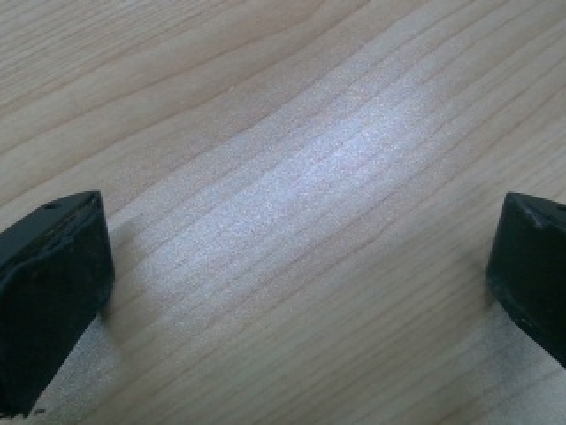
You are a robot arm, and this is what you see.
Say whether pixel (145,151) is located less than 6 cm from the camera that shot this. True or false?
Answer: False.
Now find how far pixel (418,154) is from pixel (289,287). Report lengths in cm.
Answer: Roughly 5.2 cm.
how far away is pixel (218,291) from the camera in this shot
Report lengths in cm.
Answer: Roughly 9.6 cm.
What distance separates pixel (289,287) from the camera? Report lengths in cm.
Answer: Roughly 9.7 cm.
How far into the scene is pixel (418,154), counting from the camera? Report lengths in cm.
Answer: Roughly 10.8 cm.
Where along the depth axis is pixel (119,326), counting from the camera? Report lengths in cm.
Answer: Roughly 9.3 cm.
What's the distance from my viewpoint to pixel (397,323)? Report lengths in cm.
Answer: Roughly 9.5 cm.
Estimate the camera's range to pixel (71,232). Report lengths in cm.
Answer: Roughly 7.0 cm.
